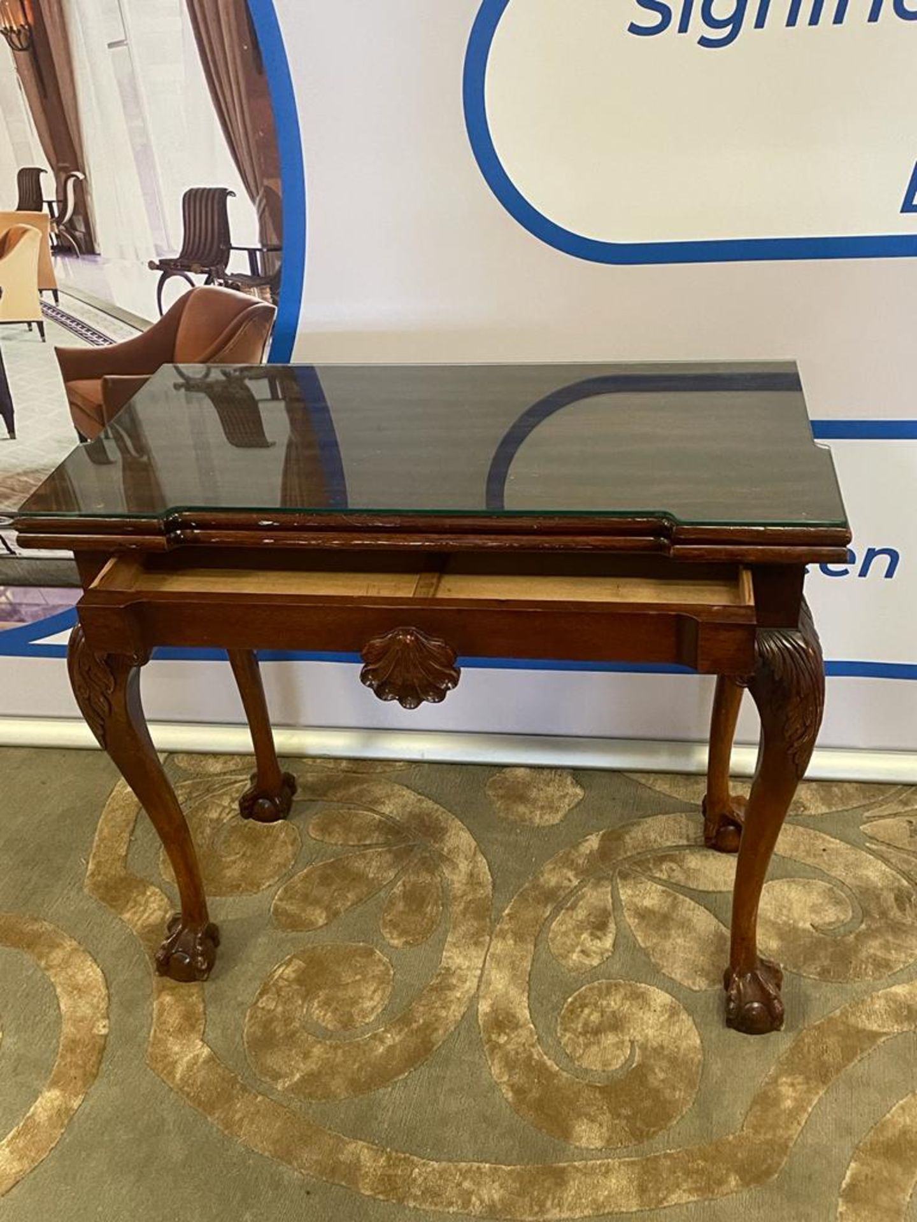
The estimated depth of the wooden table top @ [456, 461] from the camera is 1.70 m.
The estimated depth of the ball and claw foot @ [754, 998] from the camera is 1.93 m.
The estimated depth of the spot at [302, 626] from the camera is 1.68 m.
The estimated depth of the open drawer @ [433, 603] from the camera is 1.64 m.
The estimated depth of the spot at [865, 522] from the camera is 2.14 m.
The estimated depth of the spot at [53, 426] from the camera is 2.23 m.
